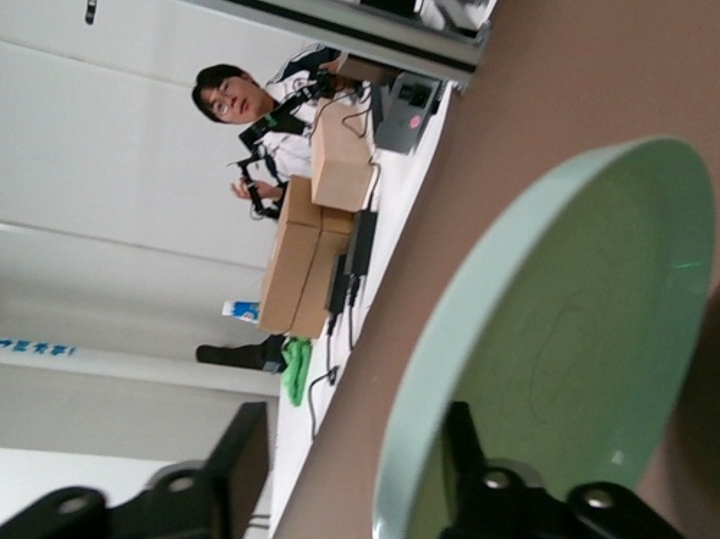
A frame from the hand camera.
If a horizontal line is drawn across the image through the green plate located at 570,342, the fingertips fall below it.
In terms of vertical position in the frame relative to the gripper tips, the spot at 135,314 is further up.
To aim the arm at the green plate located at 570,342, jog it 77 mm right and 15 mm up.
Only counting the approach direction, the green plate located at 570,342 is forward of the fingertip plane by 39 mm.
